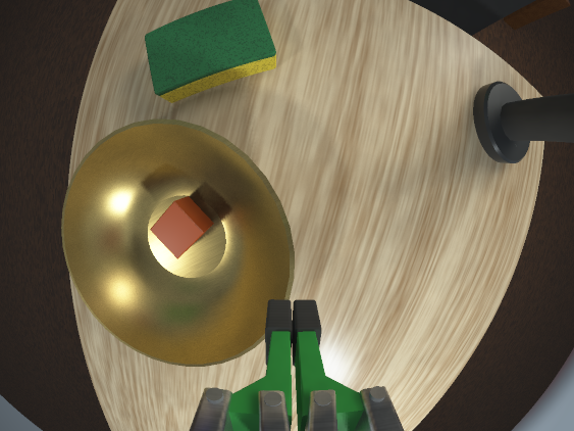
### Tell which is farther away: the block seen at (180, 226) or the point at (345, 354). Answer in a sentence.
Seen from the camera, of the block seen at (180, 226) and the point at (345, 354) the further one is the point at (345, 354).

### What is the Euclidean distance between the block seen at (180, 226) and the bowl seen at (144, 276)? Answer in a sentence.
The block seen at (180, 226) and the bowl seen at (144, 276) sit about 8.1 cm from each other.

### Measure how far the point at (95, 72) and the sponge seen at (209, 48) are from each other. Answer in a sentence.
In the real scene, the point at (95, 72) and the sponge seen at (209, 48) are separated by 14.3 cm, point to point.

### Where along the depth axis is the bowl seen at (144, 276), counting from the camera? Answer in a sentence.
From the viewpoint of this photo, the bowl seen at (144, 276) is 20.5 cm away.

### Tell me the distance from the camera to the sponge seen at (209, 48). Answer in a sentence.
The distance from the camera to the sponge seen at (209, 48) is 15.2 cm.

